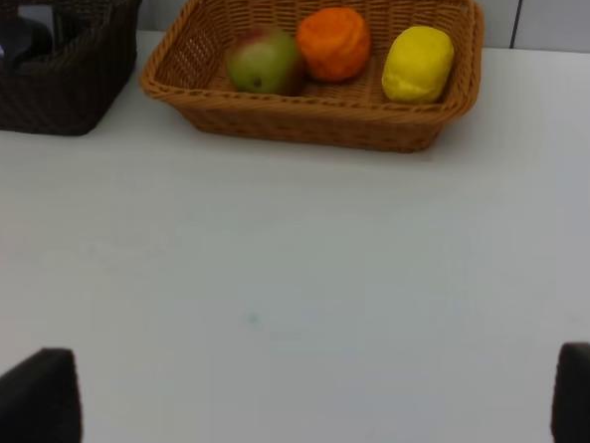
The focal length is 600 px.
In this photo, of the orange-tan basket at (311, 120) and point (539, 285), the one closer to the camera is point (539, 285).
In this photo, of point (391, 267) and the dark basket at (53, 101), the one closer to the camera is point (391, 267).
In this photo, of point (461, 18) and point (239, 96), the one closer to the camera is point (239, 96).
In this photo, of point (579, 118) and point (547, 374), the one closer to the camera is point (547, 374).
